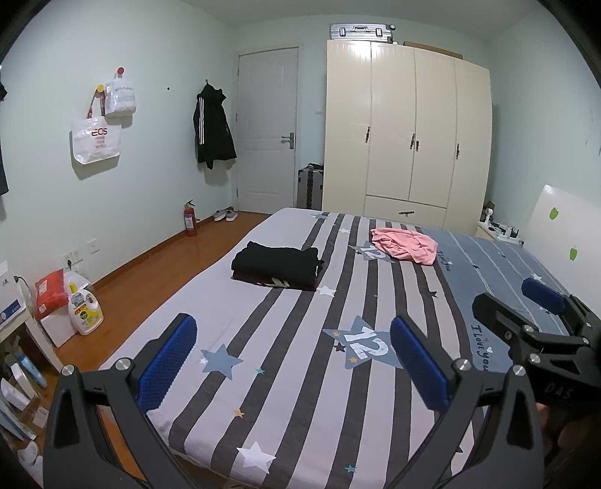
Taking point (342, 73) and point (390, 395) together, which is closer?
point (390, 395)

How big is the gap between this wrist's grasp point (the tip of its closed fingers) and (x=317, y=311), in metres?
0.544

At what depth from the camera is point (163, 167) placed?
1.807 meters

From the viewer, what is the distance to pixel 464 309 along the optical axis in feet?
2.013

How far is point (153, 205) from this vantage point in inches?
70.61

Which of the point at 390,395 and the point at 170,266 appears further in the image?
the point at 170,266

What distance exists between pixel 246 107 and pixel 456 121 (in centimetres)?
236.0

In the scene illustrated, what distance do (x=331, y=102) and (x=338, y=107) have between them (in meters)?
0.082

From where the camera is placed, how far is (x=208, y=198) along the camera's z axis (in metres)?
2.572

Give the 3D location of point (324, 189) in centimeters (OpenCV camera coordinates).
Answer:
(27.2, -51.3, 205.9)

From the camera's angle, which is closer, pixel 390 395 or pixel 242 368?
pixel 390 395

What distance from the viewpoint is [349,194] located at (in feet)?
6.595

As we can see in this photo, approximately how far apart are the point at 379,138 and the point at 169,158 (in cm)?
192.0

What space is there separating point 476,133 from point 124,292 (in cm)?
316.9

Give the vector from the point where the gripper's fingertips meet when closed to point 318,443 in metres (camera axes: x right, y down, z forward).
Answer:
(0.043, 0.318, 0.168)

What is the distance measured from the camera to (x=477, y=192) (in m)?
1.597

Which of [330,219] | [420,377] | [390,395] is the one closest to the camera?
[420,377]

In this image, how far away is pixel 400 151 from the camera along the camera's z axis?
1.720m

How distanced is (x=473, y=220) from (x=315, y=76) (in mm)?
2259

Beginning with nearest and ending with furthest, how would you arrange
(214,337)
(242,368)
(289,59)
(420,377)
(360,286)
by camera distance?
(420,377), (242,368), (214,337), (360,286), (289,59)

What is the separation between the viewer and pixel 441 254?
39.26 inches

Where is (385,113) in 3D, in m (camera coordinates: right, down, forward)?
(0.775, -1.127, 1.624)

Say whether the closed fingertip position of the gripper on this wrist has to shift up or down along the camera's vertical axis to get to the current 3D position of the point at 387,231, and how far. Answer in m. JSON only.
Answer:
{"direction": "up", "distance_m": 0.102}

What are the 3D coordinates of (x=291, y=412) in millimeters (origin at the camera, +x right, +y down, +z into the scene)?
(-6, 320, 362)

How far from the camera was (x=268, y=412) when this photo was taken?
360 mm

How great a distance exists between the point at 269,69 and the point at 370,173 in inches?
71.34

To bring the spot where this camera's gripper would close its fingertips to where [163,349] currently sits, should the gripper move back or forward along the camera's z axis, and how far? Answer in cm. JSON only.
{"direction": "back", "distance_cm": 5.2}
